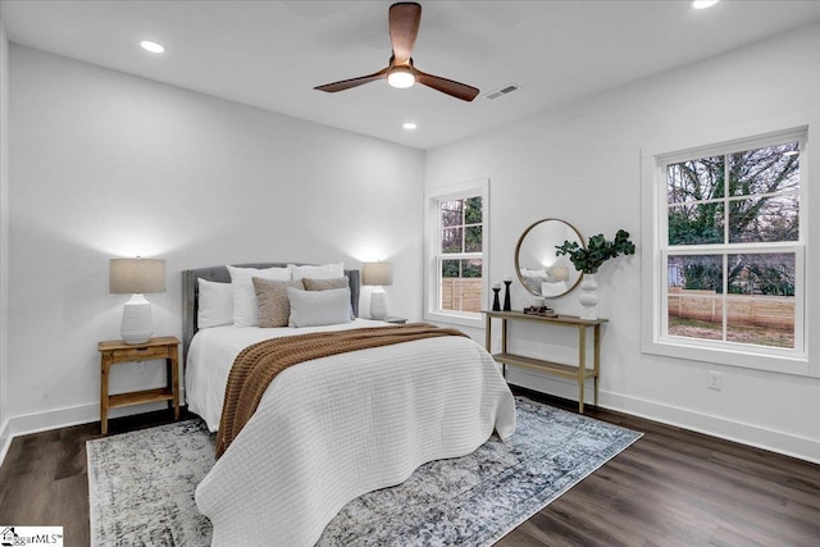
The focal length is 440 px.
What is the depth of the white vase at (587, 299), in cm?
370.7
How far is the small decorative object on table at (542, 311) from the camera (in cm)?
400.8
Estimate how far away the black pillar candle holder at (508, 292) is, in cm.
436.5
